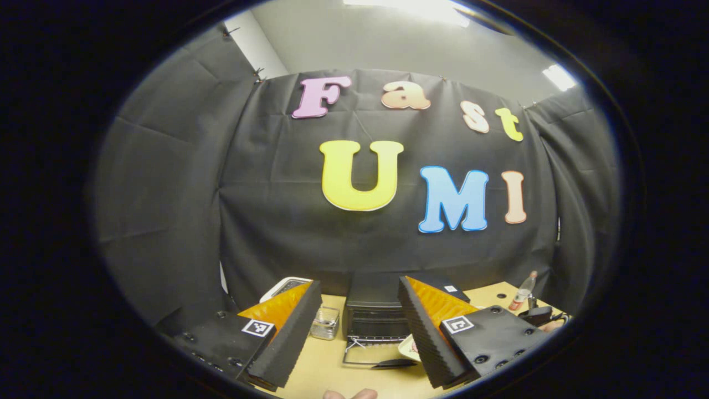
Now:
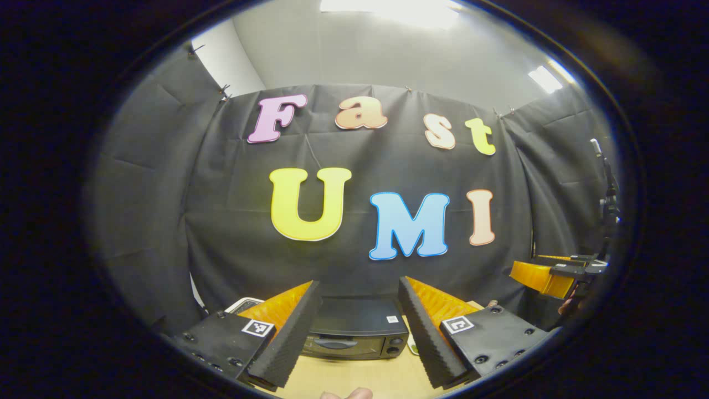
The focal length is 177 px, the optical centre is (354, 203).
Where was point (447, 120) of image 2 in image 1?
[480, 107]
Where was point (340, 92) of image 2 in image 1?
[382, 76]
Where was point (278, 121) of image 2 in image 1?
[324, 98]
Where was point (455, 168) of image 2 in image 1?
[490, 150]
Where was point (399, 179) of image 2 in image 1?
[444, 156]
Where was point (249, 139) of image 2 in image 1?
[294, 115]
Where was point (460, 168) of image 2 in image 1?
[495, 150]
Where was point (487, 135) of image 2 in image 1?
[515, 123]
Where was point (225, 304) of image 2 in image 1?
[257, 289]
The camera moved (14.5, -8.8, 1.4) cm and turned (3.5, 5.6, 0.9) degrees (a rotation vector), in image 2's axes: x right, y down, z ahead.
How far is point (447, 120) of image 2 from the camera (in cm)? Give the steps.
Match in image 1: (480, 107)
Lens distortion: too large to triangulate
Estimated depth ≈ 75.3 cm
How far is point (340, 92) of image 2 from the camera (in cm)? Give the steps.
Match in image 1: (382, 76)
Lens distortion: too large to triangulate
Estimated depth ≈ 78.0 cm
